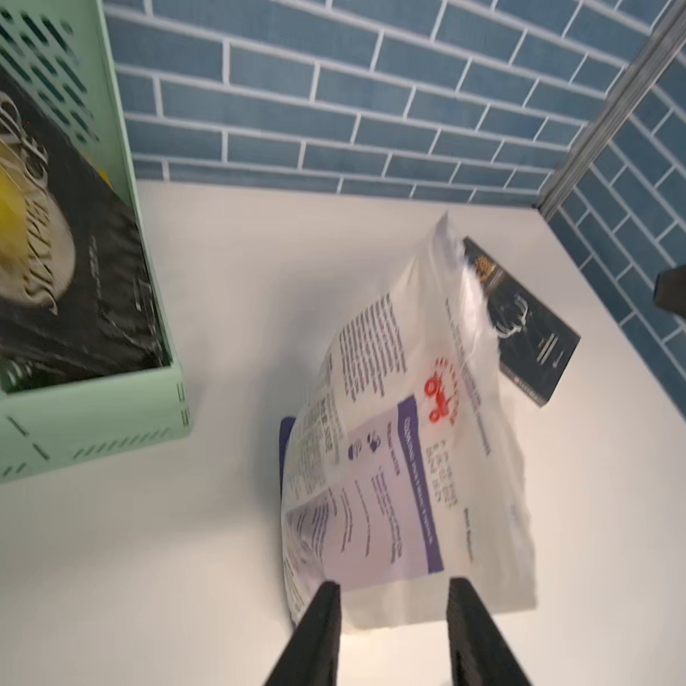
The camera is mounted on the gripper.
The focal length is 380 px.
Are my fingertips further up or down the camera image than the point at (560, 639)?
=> up
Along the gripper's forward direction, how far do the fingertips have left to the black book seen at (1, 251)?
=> 13.2 centimetres
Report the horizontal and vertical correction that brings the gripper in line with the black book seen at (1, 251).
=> 19.4 centimetres left; 5.1 centimetres up
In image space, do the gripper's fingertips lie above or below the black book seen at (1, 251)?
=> below
